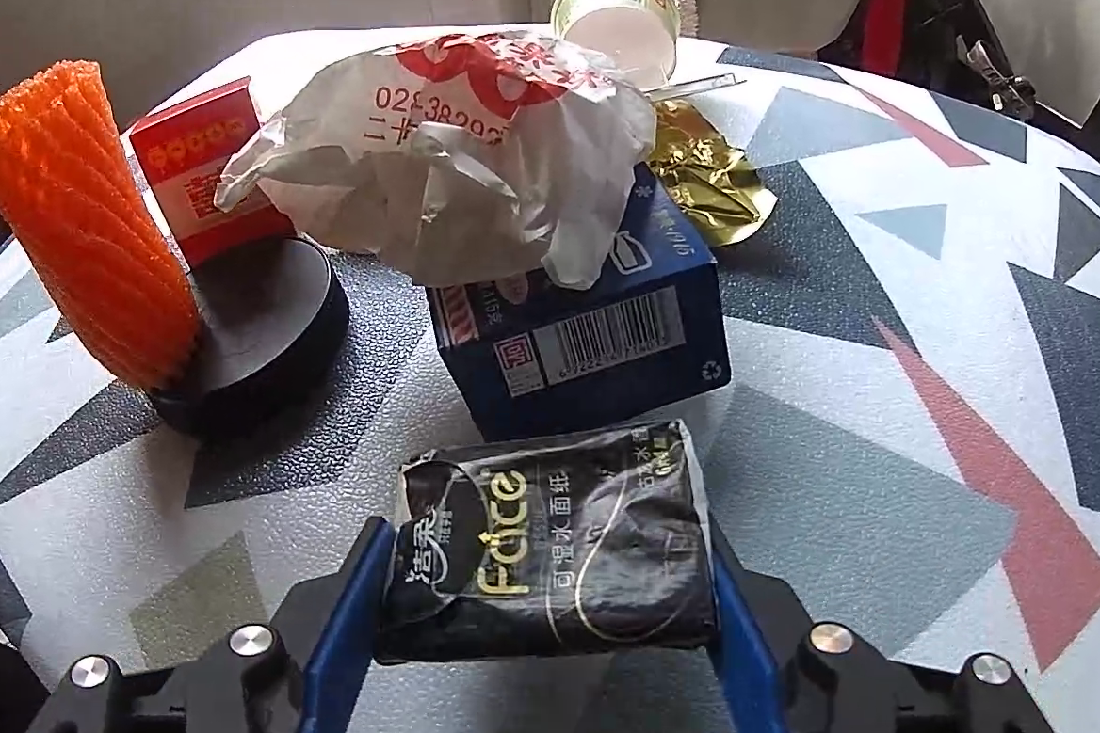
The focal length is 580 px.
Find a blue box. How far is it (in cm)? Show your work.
Pixel: (538, 356)
Endpoints: (459, 388), (713, 258)
Span in pixels = sqrt((713 - 459)^2 + (388 - 258)^2) = 285 px
Real span: about 7.8 cm
Distance = focal length * real span / span in pixels = 580 * 7.8 / 285 = 15.9 cm
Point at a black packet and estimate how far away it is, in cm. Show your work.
Pixel: (569, 543)
Endpoints: (394, 550), (707, 532)
Span in pixels = sqrt((707 - 394)^2 + (550 - 532)^2) = 314 px
Real span: about 5.9 cm
Distance = focal length * real span / span in pixels = 580 * 5.9 / 314 = 10.9 cm
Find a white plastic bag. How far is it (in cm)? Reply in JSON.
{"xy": [485, 156], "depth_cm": 14.0}
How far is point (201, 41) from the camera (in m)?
0.915
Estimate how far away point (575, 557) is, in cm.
10.1
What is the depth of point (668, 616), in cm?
9.1
